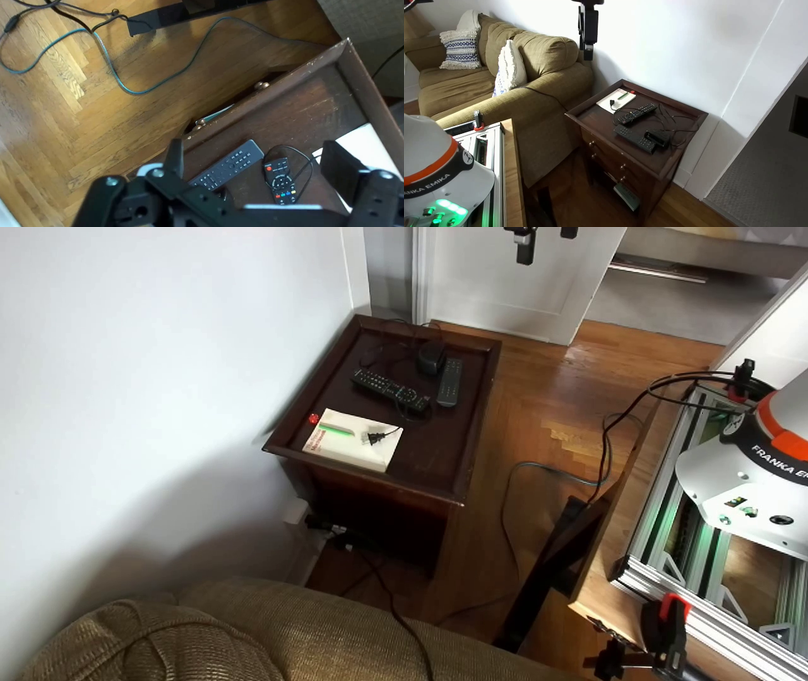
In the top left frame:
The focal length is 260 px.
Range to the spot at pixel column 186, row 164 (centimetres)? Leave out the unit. 55.6
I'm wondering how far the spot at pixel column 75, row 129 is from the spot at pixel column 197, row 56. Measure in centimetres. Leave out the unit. 72.3
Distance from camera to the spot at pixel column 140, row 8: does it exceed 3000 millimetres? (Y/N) N
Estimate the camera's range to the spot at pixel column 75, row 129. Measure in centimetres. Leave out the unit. 131.9
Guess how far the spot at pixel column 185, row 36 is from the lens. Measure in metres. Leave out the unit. 1.206
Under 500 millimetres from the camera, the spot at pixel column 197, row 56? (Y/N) N
